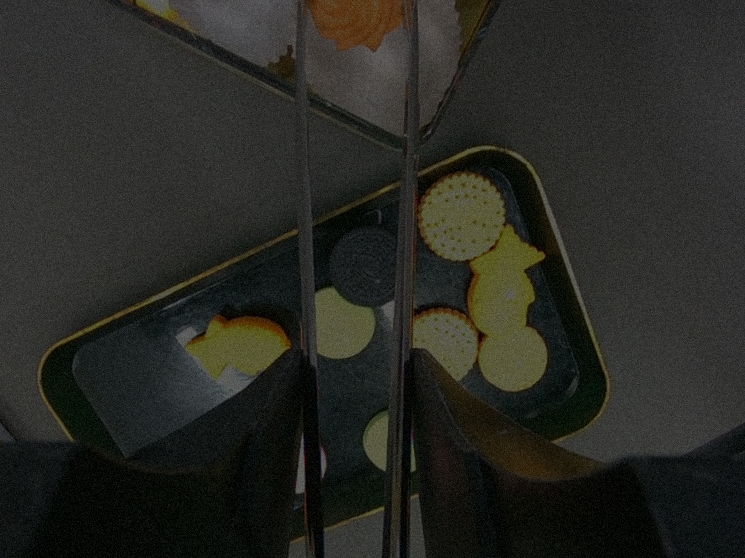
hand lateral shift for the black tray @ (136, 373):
Left 141 mm.
